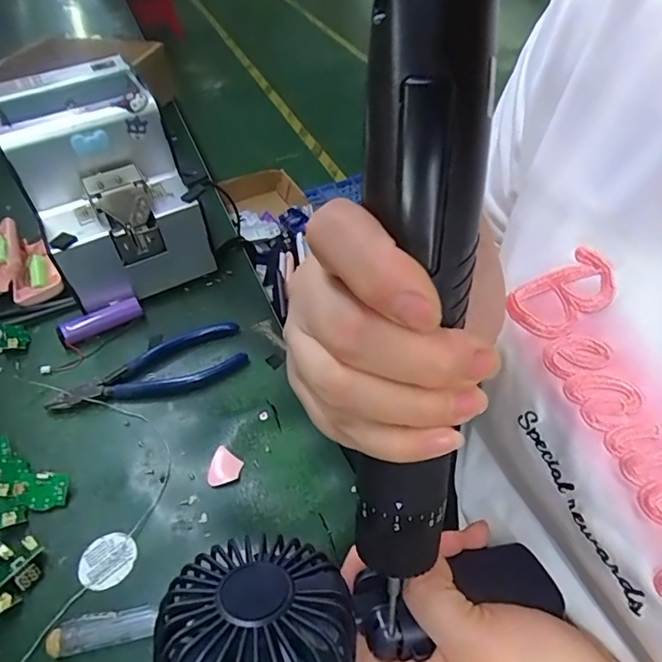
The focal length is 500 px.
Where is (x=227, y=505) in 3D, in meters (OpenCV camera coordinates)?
(-0.069, 0.116, 0.333)

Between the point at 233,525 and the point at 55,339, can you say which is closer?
the point at 233,525

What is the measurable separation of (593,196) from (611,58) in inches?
2.29

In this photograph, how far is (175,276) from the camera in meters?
0.458

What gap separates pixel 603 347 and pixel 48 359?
40.3cm

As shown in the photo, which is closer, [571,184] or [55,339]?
[571,184]

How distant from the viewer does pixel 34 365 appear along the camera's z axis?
1.347 ft

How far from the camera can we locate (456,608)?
20.6 cm

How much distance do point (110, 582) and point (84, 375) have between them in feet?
0.585

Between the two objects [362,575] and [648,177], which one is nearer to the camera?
[648,177]

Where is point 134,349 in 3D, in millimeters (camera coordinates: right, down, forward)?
(-171, 16, 434)

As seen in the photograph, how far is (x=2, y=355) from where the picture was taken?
0.415 m

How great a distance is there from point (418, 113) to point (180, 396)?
31.1cm

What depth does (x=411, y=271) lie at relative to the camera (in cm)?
14.3

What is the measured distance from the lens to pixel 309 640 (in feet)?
0.676

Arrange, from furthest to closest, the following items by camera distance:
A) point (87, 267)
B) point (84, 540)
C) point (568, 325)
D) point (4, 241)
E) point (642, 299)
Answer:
point (4, 241)
point (87, 267)
point (84, 540)
point (568, 325)
point (642, 299)

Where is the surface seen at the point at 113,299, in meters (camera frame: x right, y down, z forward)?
(-0.192, -0.027, 0.442)

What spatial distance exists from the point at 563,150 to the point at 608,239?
50 millimetres

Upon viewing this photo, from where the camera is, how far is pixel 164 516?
1.072 feet

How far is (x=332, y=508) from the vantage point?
0.325m

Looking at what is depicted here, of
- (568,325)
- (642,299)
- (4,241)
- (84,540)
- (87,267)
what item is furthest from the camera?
(4,241)

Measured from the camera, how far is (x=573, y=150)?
230 millimetres

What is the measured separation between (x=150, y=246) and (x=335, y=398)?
1.054 feet
